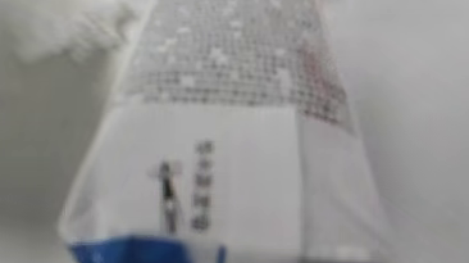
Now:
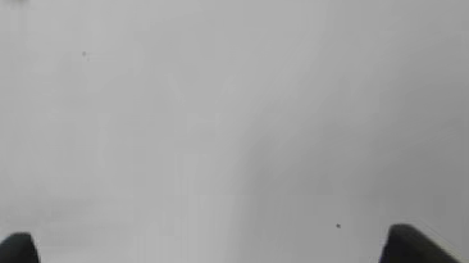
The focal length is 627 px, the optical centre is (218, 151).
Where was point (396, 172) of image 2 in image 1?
out of view
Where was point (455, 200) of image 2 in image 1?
out of view
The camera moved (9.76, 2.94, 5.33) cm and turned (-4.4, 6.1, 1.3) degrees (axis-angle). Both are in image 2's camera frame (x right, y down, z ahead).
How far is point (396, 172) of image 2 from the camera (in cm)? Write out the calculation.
Match in image 1: out of view, so can't triangulate
Estimated depth ≈ 30.2 cm
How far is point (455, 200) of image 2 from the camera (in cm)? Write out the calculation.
Match in image 1: out of view, so can't triangulate
Estimated depth ≈ 30.4 cm
